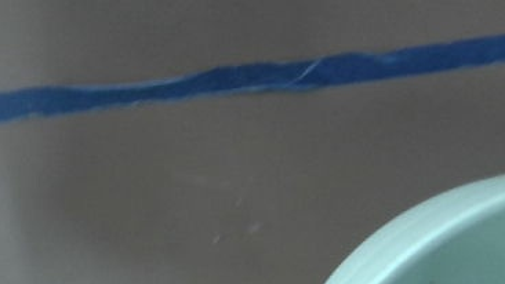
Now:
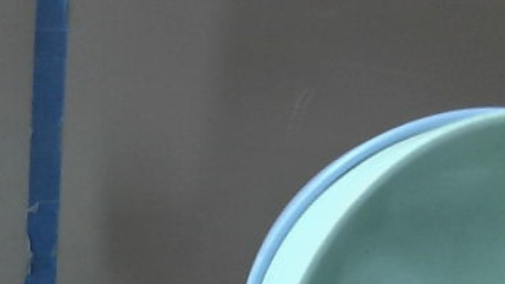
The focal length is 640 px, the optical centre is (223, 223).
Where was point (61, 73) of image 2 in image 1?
out of view
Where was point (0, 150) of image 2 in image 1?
out of view
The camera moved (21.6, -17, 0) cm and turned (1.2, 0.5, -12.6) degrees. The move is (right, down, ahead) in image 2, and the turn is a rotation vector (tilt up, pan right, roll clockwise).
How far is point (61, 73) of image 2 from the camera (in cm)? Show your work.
Same point in image 1: out of view, so can't triangulate
Depth ≈ 20.2 cm
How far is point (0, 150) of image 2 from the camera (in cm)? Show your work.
Same point in image 1: out of view, so can't triangulate
Depth ≈ 20.5 cm
